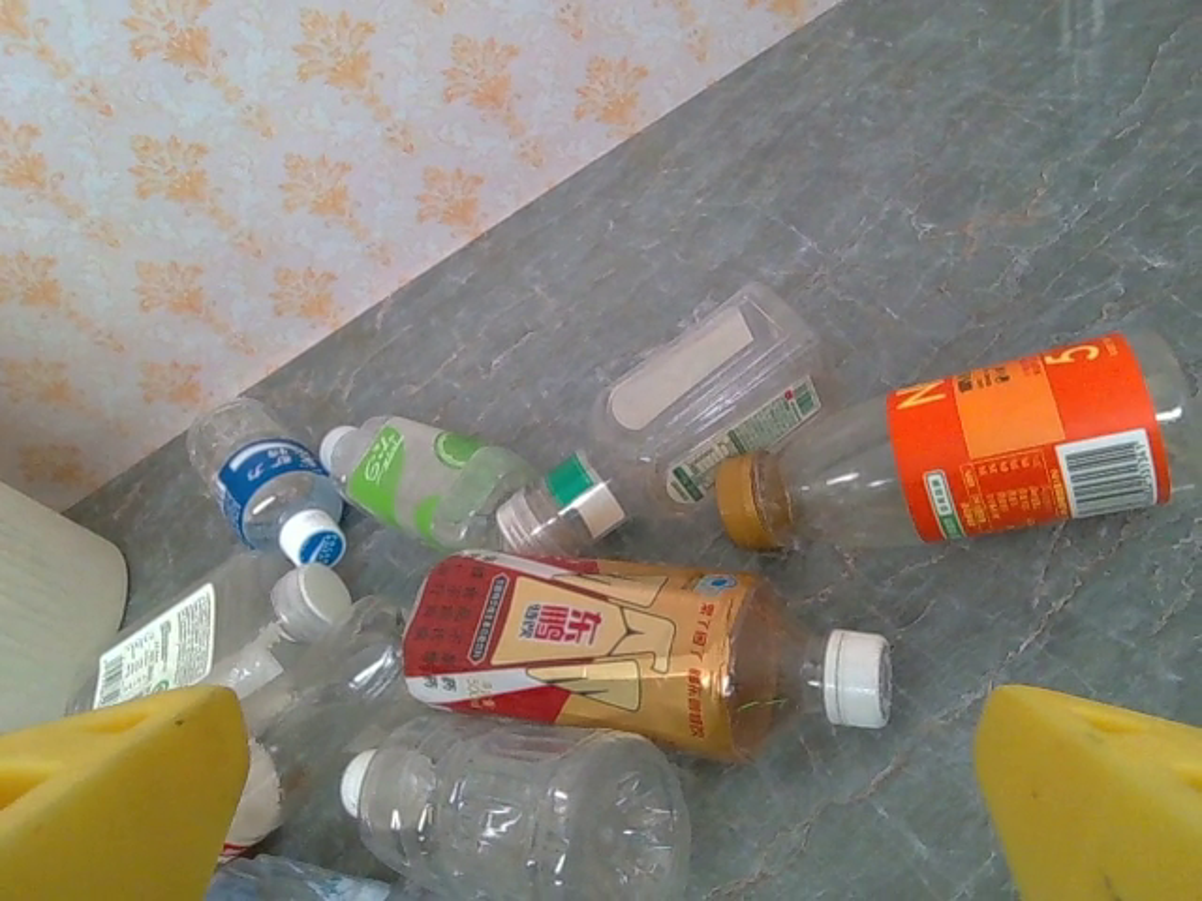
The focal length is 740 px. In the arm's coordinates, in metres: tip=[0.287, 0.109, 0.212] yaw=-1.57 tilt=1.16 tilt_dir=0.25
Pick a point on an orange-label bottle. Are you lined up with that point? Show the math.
Orange-label bottle: pixel (1045, 436)
Spot straight below the gripper: (908, 880)
Gap right in the image ≈ 0.079 m
Gap up in the image ≈ 0.113 m
Image right, in the arm's axes = (cos(yaw), sin(yaw)) = (cos(-1.57), sin(-1.57)) = (0.001, -1.000)
Image up, in the arm's axes = (-sin(yaw), cos(yaw)) = (1.000, 0.001)
Move = gap right * image right + gap up * image up = 0.079 * (0.001, -1.000) + 0.113 * (1.000, 0.001) = (0.113, -0.079) m
New position = tip + move = (0.287, 0.109) + (0.113, -0.079) = (0.400, 0.030) m
Distance to move = sqrt(0.113^2 + (-0.079)^2) = 0.138 m
Lined up (within 0.02 m)? 0.138 >= 0.02, so no
